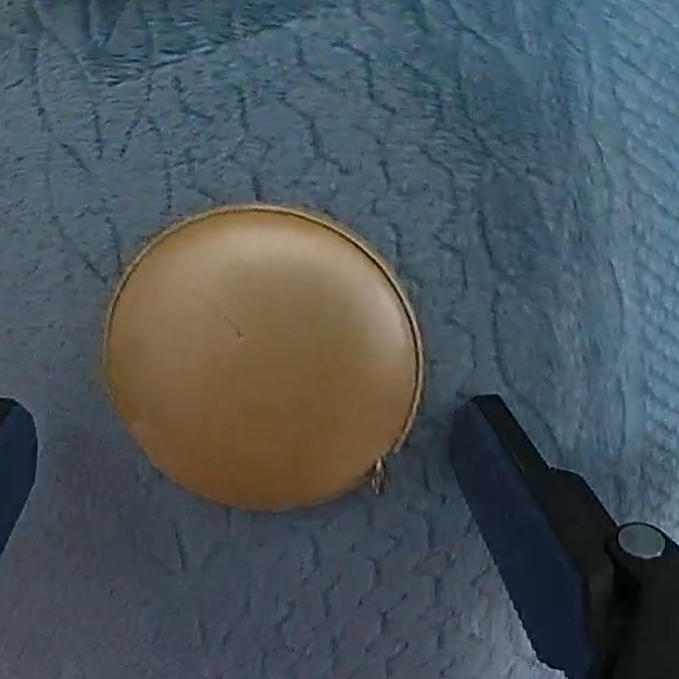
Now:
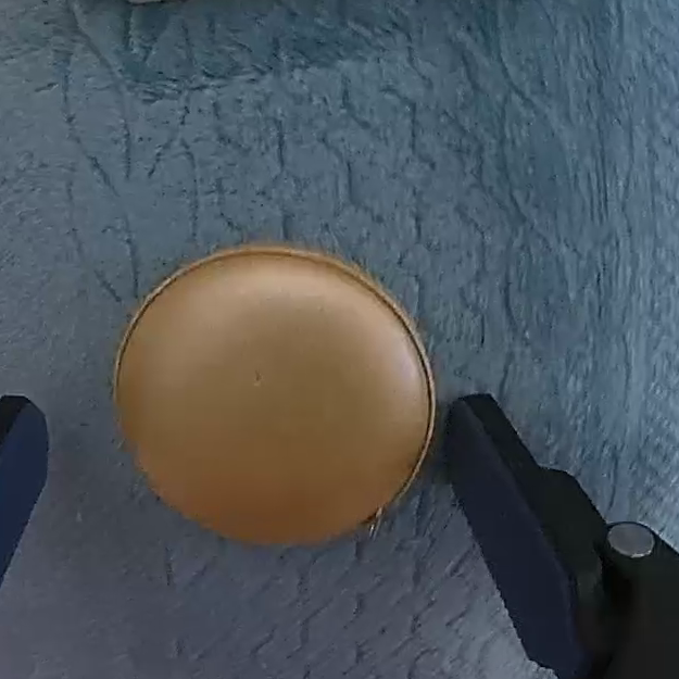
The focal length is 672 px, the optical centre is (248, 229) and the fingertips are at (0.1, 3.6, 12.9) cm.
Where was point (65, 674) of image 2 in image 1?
[93, 673]
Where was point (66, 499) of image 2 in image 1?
[71, 490]
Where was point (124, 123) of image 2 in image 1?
[92, 108]
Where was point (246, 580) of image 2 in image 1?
[258, 554]
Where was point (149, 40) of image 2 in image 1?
[108, 26]
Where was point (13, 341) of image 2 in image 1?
[8, 334]
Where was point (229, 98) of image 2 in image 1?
[189, 71]
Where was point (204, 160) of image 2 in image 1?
[171, 133]
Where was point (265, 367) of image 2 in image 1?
[246, 321]
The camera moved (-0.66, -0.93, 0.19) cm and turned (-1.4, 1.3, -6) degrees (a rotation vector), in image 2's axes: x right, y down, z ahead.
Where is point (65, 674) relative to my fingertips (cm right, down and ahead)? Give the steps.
In image 1: (93, 673)
Lens distortion: too large to triangulate
Depth by eye ≈ 13.3 cm
Right of the camera ≈ -4.5 cm
Down from the camera ≈ 10.8 cm
Offset = (right, down, depth) - fingertips = (-4.5, 10.8, 13.3) - (0.1, 3.6, 12.9) = (-4.6, 7.2, 0.4) cm
Between the fingers? no
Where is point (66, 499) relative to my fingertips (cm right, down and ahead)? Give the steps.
In image 1: (71, 490)
Lens distortion: too large to triangulate
Depth by eye ≈ 12.6 cm
Right of the camera ≈ -3.7 cm
Down from the camera ≈ 5.5 cm
Offset = (right, down, depth) - fingertips = (-3.7, 5.5, 12.6) - (0.1, 3.6, 12.9) = (-3.8, 1.9, -0.3) cm
Between the fingers? maybe
